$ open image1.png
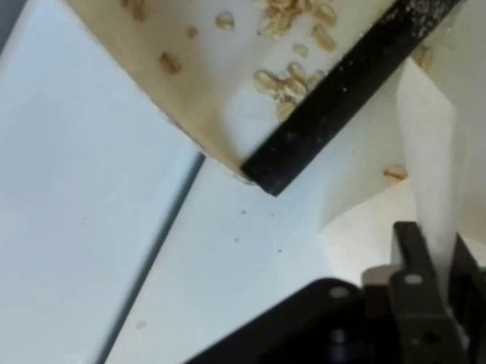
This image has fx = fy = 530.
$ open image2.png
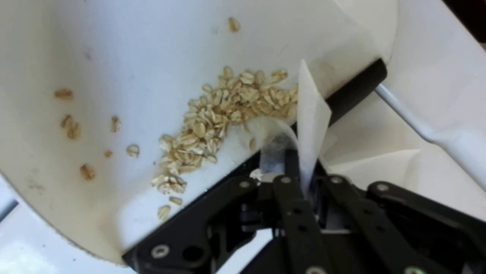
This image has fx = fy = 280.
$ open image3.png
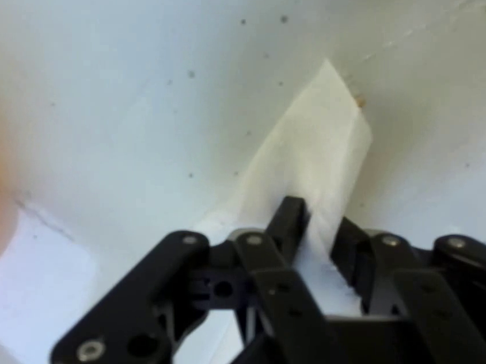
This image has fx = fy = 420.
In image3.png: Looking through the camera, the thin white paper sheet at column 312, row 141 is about 15.6 cm away.
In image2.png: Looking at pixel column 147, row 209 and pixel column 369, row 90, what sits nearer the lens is pixel column 147, row 209.
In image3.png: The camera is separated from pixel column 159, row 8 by 13.7 cm.
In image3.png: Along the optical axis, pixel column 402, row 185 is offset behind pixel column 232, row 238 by 5.0 cm.
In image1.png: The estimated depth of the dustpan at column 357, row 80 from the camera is 19.2 cm.
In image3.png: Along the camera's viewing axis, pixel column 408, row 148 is 17.3 cm out.
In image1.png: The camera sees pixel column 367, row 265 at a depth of 19.5 cm.
